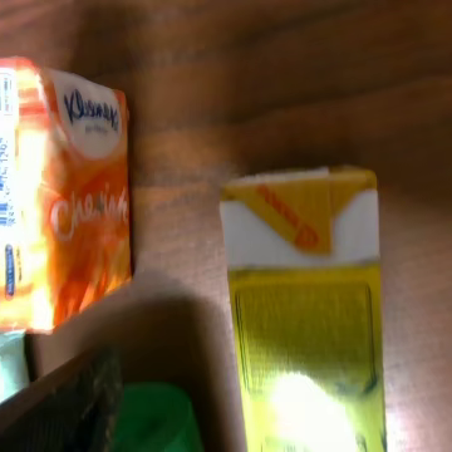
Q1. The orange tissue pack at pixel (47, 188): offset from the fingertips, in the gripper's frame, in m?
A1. Left by 0.063 meters, up by 0.035 meters, forward by 0.031 meters.

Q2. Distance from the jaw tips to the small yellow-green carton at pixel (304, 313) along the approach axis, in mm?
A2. Around 10 millimeters.

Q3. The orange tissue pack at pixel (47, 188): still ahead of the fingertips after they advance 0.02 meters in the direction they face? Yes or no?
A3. Yes.

